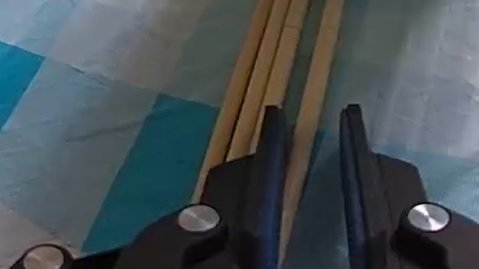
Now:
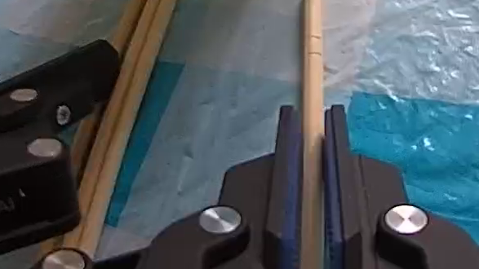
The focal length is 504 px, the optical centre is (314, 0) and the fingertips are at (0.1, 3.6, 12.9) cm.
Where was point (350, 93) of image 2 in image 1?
out of view
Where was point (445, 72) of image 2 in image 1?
out of view
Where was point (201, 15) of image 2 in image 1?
[342, 73]
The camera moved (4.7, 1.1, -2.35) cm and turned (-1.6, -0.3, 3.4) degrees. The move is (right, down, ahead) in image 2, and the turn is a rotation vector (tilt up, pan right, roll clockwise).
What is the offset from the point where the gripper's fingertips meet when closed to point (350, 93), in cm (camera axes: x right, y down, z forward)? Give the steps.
In image 1: out of view, so can't triangulate
Estimated depth ≈ 13.6 cm
Right of the camera = (x - centre x) · depth / focal length = (350 - 314) · 13.6 / 504 = 1.0 cm
Down from the camera = (y - centre y) · depth / focal length = (93 - 0) · 13.6 / 504 = 2.5 cm
Offset = (right, down, depth) - fingertips = (1.0, 2.5, 13.6) - (0.1, 3.6, 12.9) = (0.9, -1.1, 0.7) cm
Would closing now pinch that exact spot? maybe
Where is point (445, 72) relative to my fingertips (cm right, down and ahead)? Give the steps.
In image 1: out of view, so can't triangulate
Estimated depth ≈ 13.3 cm
Right of the camera ≈ 3.6 cm
Down from the camera ≈ 2.0 cm
Offset = (right, down, depth) - fingertips = (3.6, 2.0, 13.3) - (0.1, 3.6, 12.9) = (3.5, -1.6, 0.4) cm
Would closing now pinch that exact spot? maybe
